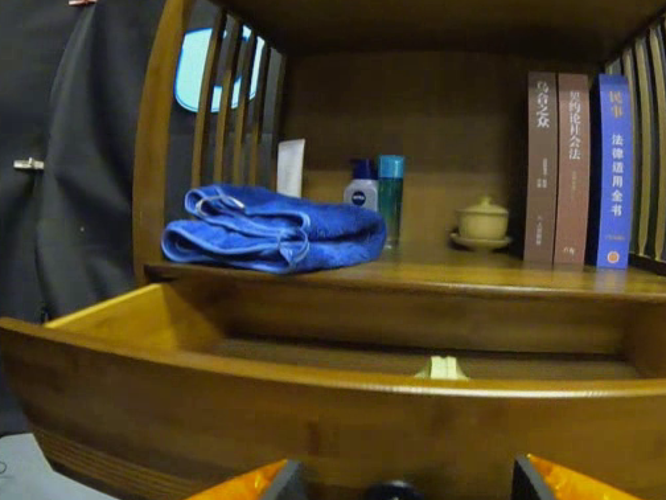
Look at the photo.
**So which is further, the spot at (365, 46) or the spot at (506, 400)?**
spot at (365, 46)

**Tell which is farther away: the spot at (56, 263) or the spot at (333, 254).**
spot at (56, 263)

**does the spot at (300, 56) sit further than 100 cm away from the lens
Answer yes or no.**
no

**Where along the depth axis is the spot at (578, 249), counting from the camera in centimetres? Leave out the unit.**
44.8

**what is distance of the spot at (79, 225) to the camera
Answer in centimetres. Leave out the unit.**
117.1

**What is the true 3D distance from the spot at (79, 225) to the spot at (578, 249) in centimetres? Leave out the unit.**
129.4

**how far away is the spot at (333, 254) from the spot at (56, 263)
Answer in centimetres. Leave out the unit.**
118.9

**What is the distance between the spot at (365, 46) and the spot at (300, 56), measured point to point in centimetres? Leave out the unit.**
12.0

